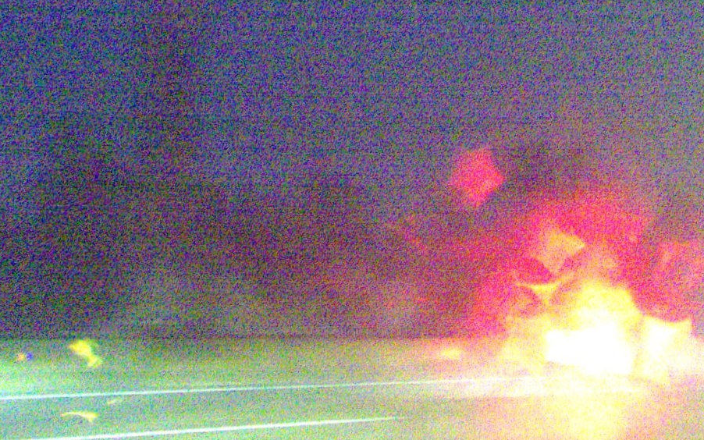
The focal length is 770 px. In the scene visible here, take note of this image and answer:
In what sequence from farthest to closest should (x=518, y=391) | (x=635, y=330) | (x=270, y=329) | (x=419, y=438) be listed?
(x=270, y=329) > (x=635, y=330) > (x=518, y=391) > (x=419, y=438)

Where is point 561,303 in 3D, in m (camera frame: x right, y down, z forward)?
(3.64, 1.37, 12.97)

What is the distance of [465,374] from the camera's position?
14280 mm

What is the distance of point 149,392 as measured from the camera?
1171cm

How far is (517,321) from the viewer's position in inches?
496

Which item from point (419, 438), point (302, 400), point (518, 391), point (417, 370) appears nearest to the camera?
point (419, 438)

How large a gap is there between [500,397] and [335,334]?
4.23 meters

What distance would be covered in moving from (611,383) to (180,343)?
298 inches

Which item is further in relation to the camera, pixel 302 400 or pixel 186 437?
pixel 302 400

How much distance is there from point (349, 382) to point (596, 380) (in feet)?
14.4

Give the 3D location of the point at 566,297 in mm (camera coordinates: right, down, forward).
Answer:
(3768, 1295, 13102)

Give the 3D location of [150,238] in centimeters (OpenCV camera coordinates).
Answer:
(-372, 37, 1527)

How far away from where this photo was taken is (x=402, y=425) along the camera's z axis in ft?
29.9

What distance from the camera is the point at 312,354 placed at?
48.1 ft

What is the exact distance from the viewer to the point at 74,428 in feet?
29.1

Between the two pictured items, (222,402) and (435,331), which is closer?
(222,402)

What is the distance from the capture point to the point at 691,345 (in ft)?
44.9

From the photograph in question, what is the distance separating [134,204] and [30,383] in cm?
390

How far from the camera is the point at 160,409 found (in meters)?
10.3

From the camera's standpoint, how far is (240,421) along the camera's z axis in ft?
30.1

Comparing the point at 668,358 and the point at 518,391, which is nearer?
the point at 518,391

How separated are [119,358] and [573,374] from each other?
25.1ft

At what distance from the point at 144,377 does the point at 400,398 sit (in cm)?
467
